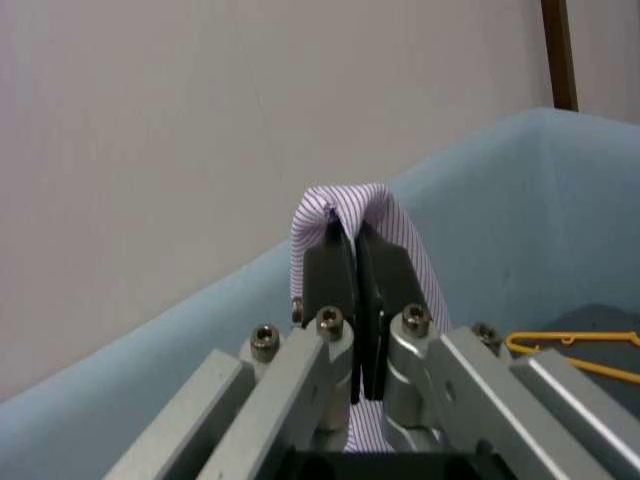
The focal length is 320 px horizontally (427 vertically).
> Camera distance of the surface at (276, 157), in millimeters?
622 mm
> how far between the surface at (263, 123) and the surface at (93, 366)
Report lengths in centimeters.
42.6 cm
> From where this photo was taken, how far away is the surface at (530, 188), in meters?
0.739 m
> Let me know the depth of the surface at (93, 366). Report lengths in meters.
0.528 m
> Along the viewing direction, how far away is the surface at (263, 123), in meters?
0.612 m
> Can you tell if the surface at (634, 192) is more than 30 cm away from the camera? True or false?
true
